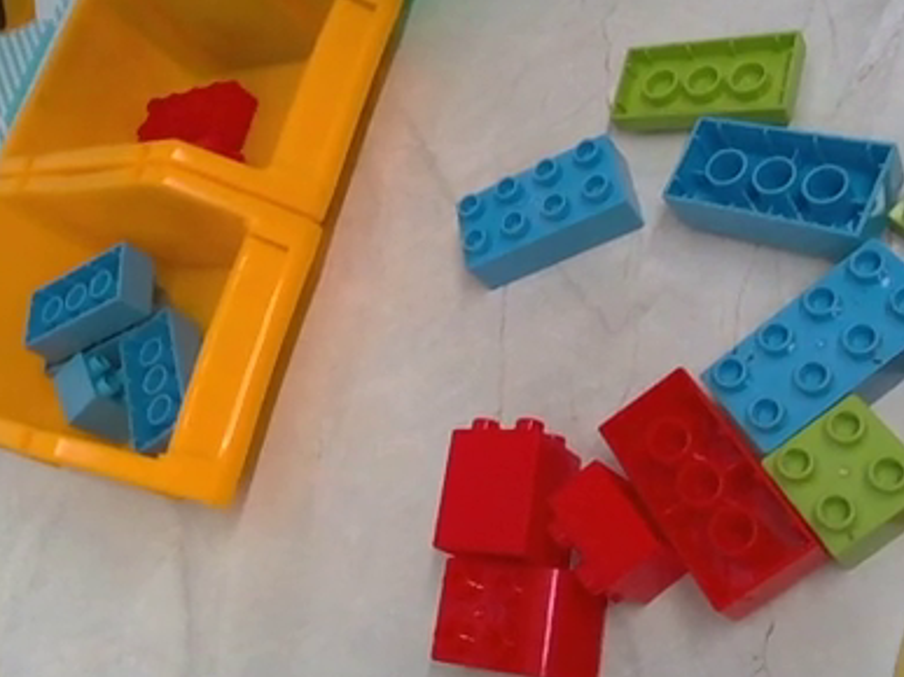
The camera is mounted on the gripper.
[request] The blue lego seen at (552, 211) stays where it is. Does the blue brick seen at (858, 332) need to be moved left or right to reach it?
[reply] Left
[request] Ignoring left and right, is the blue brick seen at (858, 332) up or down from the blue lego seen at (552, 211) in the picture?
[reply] Down
